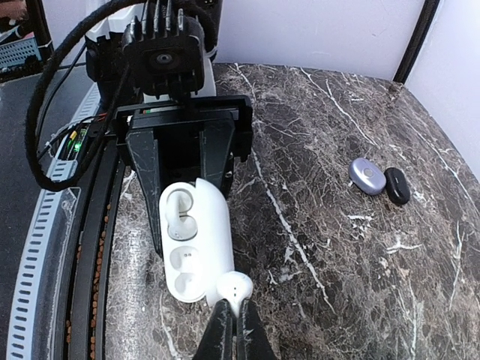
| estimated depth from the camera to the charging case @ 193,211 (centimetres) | 13.2 |
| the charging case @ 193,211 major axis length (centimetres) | 6.2 |
